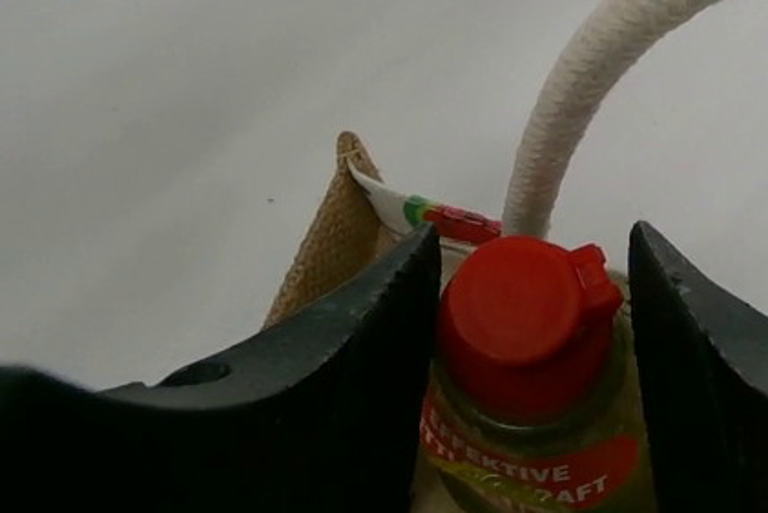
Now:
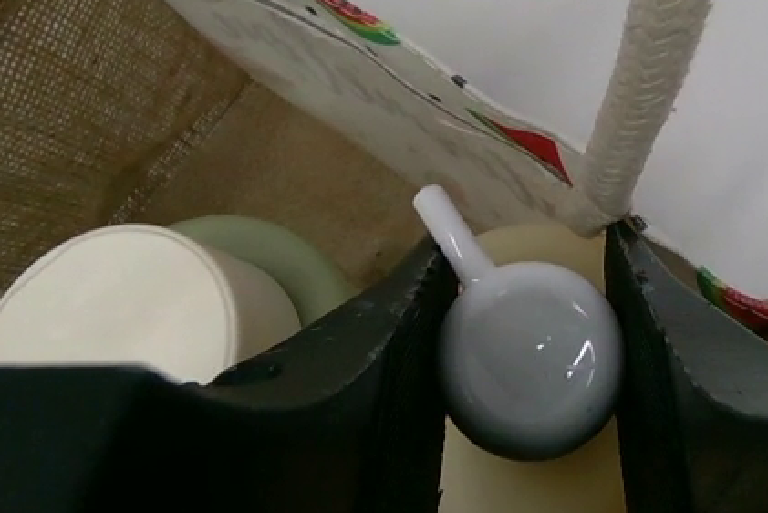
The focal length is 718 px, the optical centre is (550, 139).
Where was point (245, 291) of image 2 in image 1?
out of view
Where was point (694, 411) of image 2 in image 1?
on the gripper
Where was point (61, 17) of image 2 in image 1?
hidden
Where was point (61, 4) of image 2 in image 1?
hidden
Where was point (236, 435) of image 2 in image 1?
on the gripper
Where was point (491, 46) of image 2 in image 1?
hidden
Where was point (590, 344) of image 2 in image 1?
moved
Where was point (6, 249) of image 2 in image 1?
out of view
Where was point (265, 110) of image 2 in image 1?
hidden
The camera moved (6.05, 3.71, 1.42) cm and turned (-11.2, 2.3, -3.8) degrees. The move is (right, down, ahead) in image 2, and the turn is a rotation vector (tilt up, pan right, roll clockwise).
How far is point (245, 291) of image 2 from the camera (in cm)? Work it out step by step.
Same point in image 1: out of view, so can't triangulate
Estimated depth ≈ 13.1 cm
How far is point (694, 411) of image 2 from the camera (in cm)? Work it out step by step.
Same point in image 1: it moves with the camera, so can't triangulate
Estimated depth ≈ 6.7 cm
